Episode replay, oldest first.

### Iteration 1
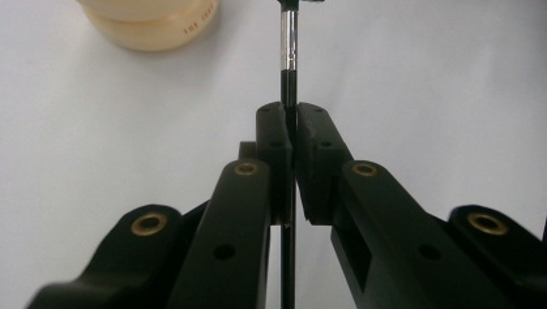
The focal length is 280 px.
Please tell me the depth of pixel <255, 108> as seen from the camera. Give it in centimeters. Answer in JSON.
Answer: {"answer_cm": 21.7}
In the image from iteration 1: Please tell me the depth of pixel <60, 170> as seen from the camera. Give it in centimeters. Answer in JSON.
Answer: {"answer_cm": 19.6}

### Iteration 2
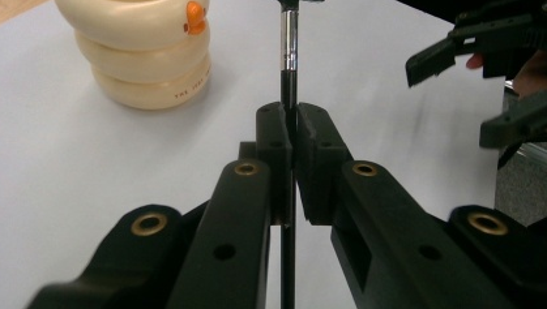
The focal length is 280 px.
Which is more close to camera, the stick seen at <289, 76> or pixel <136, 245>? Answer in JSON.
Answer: {"answer": "pixel <136, 245>"}
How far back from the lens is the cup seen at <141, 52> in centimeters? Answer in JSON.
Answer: {"answer_cm": 19.9}
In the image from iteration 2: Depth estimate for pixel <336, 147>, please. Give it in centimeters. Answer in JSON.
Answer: {"answer_cm": 8.3}
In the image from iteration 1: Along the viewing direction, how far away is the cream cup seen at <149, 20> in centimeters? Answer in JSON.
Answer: {"answer_cm": 18.7}
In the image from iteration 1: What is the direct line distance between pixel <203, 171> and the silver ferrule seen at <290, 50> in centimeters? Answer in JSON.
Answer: {"answer_cm": 12.7}
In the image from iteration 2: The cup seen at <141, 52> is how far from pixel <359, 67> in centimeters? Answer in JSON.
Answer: {"answer_cm": 24.3}
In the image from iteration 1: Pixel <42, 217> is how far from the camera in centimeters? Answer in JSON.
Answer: {"answer_cm": 18.7}
